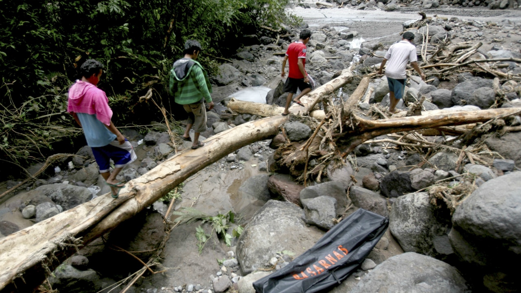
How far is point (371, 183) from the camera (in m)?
4.367
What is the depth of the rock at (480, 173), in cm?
352.9
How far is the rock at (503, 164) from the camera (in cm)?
387.3
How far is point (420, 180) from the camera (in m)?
3.754
